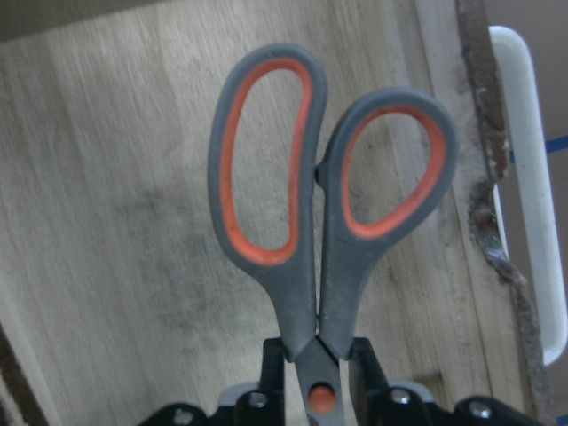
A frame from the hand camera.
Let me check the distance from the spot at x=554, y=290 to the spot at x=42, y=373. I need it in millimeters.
I'd say 266 millimeters.
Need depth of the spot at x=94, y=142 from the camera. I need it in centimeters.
I'd estimate 20.4 centimeters.
